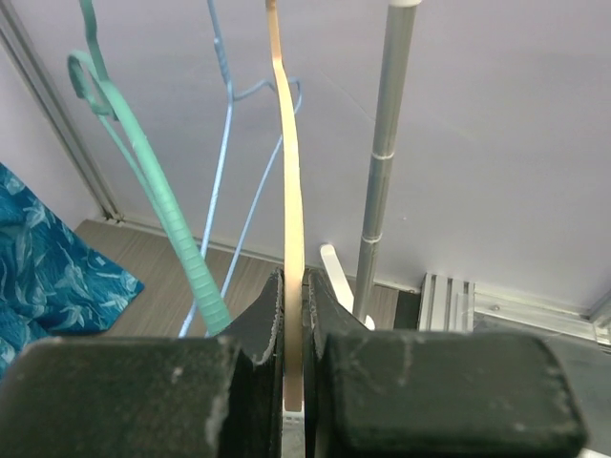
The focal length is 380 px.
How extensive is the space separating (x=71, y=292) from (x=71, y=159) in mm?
291

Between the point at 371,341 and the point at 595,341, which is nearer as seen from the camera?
the point at 371,341

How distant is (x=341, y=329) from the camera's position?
0.285ft

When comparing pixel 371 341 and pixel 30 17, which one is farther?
pixel 30 17

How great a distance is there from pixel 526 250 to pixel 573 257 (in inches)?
2.63

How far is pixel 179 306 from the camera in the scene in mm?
686

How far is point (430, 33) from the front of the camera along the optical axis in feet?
1.399

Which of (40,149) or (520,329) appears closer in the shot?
(520,329)

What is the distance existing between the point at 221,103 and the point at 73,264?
0.406 meters

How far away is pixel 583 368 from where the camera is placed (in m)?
0.591

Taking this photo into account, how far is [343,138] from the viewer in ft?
1.836

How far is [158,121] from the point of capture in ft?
2.116

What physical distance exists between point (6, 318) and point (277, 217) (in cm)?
43.4

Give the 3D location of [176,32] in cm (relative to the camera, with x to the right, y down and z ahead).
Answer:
(-18.2, -27.7, 51.8)

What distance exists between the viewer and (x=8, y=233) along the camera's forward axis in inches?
18.44

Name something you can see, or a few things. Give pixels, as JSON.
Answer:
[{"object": "light beige wooden-looking hanger", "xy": [289, 181]}]

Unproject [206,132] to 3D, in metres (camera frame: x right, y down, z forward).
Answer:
(-0.167, -0.166, 0.628)

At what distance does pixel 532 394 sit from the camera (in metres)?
0.031
